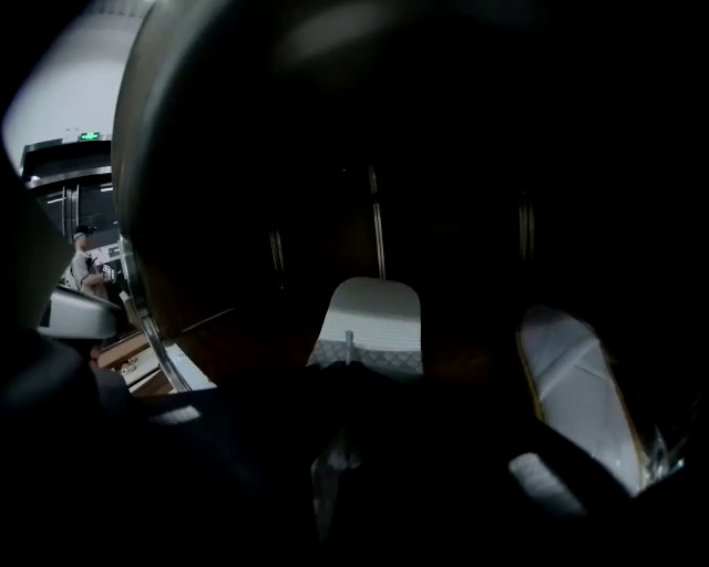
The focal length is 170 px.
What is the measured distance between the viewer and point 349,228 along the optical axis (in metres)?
0.432

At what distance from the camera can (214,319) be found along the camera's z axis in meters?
0.335

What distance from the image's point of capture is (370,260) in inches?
16.97

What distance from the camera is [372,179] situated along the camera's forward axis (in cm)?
37.3

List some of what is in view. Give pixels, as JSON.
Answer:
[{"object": "white slipper", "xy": [372, 316]}]
